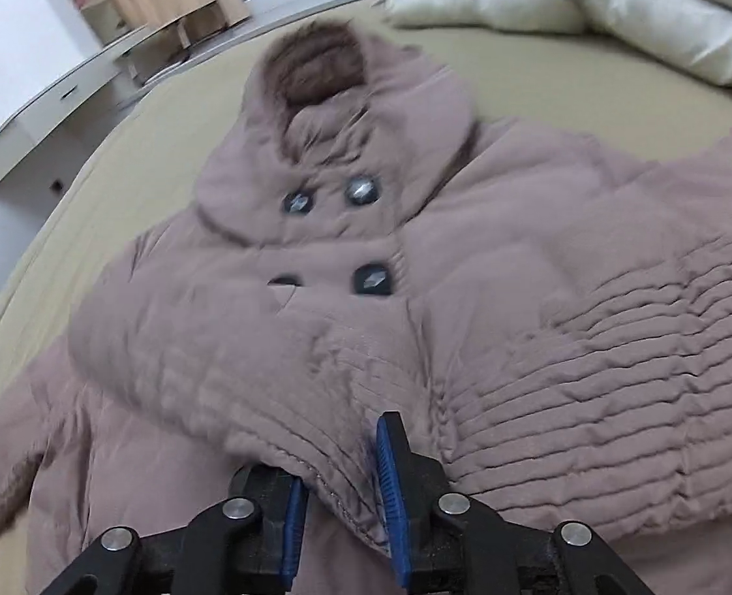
### Point [317, 286] farther than point [216, 497] by?
by 6.9 centimeters

### Estimate the distance that separates the hood at [328, 70] and point [216, 497].
45.8 centimeters or so.

### Work out how far the hood at [328, 70] is from the camera's viewpoint.
I'd estimate 43.4 centimeters.

### Of point [111, 560] and point [391, 148], which is a longer way from the camera?
I think point [391, 148].

### Could you estimate how far point [441, 174] is from the camera?
Around 26.4 centimeters.

